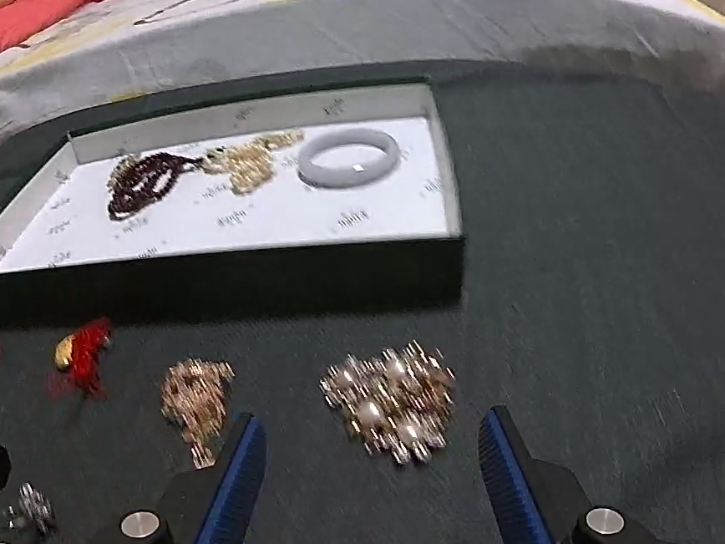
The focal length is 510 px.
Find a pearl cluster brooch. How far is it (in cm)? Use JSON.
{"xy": [392, 397], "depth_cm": 18.8}
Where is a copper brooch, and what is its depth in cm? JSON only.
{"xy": [197, 393], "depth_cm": 20.2}
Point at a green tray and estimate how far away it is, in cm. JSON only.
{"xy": [208, 281], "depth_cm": 23.2}
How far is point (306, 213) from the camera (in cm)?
29.8
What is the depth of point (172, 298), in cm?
24.1
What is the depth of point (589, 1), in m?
0.468
